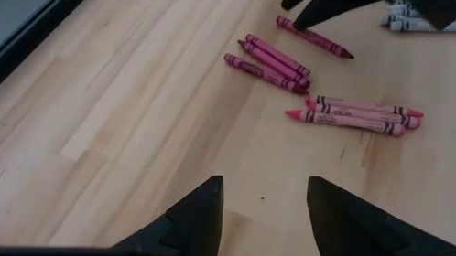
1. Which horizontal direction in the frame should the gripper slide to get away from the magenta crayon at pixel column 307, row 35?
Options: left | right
left
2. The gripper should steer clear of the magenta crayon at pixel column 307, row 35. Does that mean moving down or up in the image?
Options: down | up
down
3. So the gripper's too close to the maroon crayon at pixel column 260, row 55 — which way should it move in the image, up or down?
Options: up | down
down
